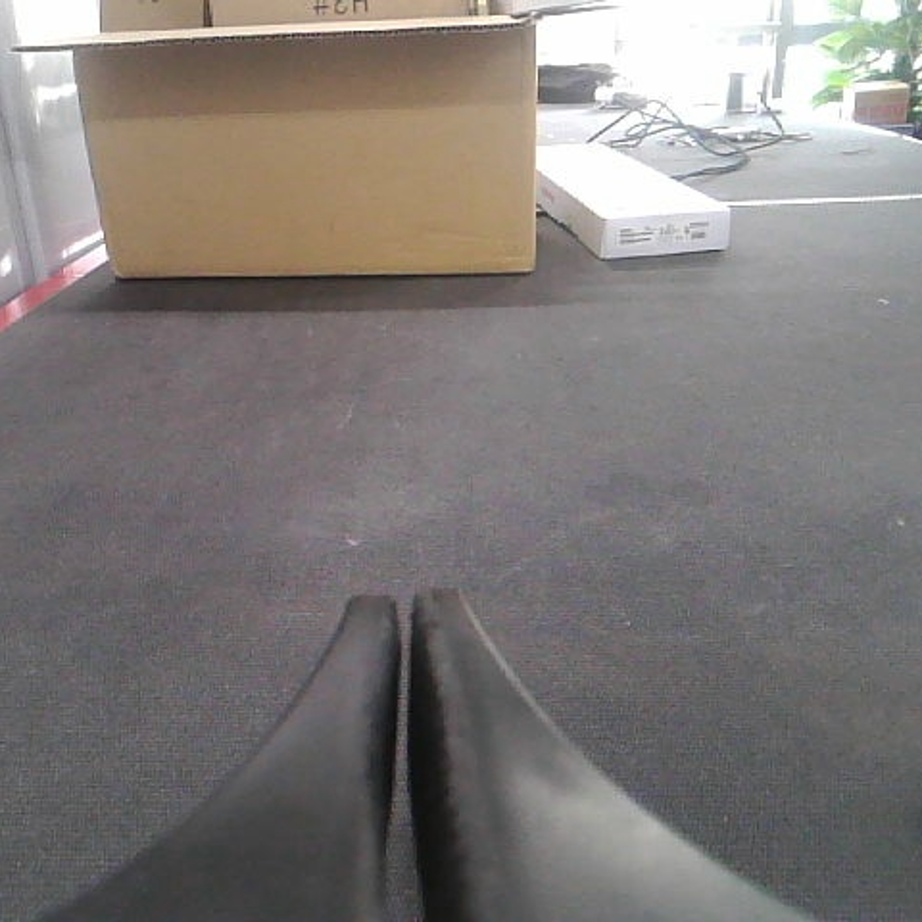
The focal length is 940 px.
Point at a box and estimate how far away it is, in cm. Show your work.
Location: (340, 148)
Opposite edges: (91, 154), (533, 143)
Span in pixels = √((533 − 91)² + (154 − 143)²) = 442 px
Actual span ≈ 44.5 cm
Distance from the camera = focal length × actual span ÷ span in pixels = 940 × 44.5 ÷ 442 = 94.6 cm
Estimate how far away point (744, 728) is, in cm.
35.1
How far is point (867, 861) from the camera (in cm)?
29.6
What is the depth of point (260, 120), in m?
0.937
